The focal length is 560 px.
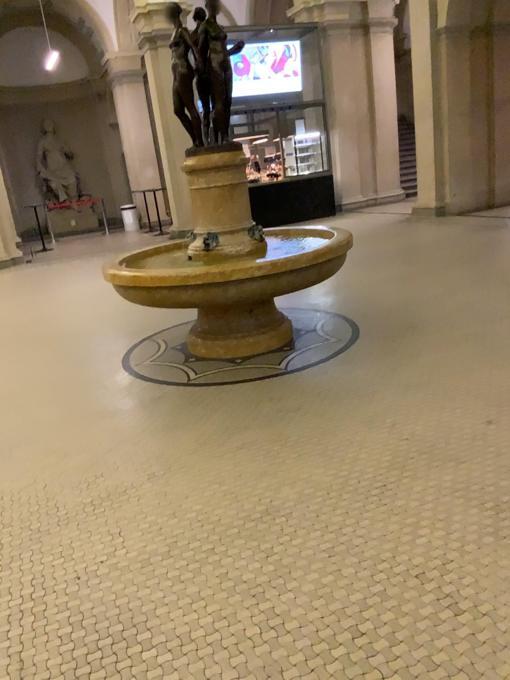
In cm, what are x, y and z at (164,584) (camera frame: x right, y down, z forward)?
(-32, 90, 201)

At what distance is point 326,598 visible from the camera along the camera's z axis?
6.08 ft

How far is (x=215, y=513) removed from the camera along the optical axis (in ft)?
7.89

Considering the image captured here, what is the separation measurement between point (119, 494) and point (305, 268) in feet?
6.38

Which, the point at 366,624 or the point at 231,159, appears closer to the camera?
the point at 366,624

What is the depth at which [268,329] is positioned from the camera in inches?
175

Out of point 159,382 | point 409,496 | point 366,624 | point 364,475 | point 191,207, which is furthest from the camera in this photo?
point 191,207

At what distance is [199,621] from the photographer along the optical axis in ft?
5.98

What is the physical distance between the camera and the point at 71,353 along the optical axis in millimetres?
4895

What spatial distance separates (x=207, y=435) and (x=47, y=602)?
1269 mm

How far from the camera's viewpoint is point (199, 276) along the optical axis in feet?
12.2

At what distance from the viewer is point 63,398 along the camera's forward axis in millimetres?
3928

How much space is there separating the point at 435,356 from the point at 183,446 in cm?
183

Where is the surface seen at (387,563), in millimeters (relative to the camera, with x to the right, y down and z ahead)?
(468, 806, 1974)

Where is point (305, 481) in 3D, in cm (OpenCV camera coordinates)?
(23, 67, 255)

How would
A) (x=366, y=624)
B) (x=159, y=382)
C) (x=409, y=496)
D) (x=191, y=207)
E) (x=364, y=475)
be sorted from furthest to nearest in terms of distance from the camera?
(x=191, y=207)
(x=159, y=382)
(x=364, y=475)
(x=409, y=496)
(x=366, y=624)

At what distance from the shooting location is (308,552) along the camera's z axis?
2078 millimetres

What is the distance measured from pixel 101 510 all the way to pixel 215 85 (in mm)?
3155

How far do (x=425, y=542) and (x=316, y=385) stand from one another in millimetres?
1615

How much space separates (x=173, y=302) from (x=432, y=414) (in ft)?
5.92

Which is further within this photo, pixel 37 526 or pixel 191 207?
pixel 191 207

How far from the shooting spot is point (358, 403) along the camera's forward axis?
3.25 meters

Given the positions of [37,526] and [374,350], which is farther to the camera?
[374,350]
